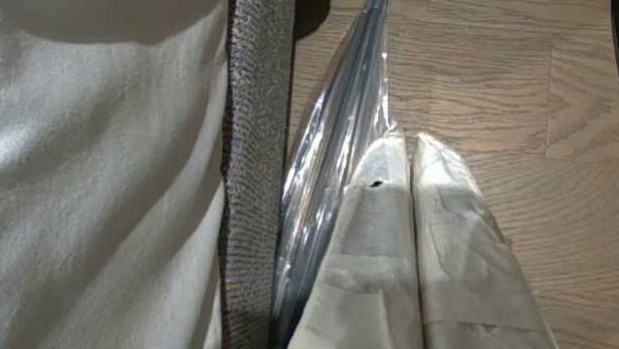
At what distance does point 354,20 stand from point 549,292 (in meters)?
0.35

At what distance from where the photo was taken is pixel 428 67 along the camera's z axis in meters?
0.67

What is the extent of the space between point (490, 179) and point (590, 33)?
18.8 cm

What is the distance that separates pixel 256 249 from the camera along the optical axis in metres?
0.41

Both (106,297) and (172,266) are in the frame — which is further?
(172,266)

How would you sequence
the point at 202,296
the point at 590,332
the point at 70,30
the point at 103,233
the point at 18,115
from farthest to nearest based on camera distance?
the point at 590,332
the point at 202,296
the point at 103,233
the point at 70,30
the point at 18,115

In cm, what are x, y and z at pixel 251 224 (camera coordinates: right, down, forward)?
(-3.6, 3.1, 39.4)

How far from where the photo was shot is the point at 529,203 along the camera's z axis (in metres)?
0.65

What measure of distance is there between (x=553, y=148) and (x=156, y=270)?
51.2 centimetres

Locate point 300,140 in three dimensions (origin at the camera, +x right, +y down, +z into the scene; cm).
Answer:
(-1.0, -3.4, 66.0)

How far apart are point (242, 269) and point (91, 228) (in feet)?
0.63

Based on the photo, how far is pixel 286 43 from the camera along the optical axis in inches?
19.55

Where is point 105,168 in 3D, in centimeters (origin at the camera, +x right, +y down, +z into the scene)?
(-6.0, -0.2, 19.1)

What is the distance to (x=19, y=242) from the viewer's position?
0.15m

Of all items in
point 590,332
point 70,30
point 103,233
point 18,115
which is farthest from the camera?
point 590,332

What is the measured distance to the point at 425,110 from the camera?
2.183ft

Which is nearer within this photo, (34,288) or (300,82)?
(34,288)

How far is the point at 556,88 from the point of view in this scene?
65.7 centimetres

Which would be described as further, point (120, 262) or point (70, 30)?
point (120, 262)

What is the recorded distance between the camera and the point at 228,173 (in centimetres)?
34.0

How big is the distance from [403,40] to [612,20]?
22.1 cm

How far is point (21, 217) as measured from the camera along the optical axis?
0.15m

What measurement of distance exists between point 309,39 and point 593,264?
0.37m
